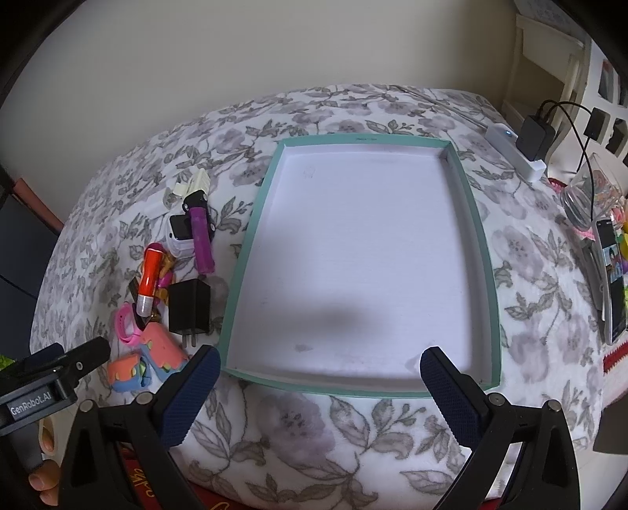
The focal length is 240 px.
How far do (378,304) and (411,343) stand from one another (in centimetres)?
4.5

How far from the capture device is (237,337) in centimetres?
21.5

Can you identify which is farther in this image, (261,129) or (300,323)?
(261,129)

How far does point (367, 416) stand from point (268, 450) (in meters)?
0.09

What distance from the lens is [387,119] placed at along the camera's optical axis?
1.071 feet

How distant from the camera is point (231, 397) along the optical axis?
19.4cm

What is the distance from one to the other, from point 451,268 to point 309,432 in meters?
0.20

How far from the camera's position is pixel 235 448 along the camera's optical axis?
17.0 centimetres

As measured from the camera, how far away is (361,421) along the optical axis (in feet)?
0.55

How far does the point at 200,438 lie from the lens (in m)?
0.18

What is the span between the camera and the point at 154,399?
0.198 ft

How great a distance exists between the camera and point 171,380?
72 mm

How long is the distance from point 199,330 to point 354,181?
9.37 inches

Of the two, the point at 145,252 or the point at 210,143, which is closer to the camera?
the point at 145,252

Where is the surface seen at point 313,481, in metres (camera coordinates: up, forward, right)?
(-0.174, 0.150, -0.004)

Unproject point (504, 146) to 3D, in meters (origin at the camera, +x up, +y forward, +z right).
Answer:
(0.204, 0.254, 0.294)

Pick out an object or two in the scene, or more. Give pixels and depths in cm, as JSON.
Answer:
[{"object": "green-rimmed tray", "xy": [481, 245], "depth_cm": 19.2}, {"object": "flowered blanket", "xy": [298, 428], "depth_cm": 17.4}]

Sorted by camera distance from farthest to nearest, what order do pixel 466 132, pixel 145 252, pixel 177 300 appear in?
pixel 466 132
pixel 145 252
pixel 177 300
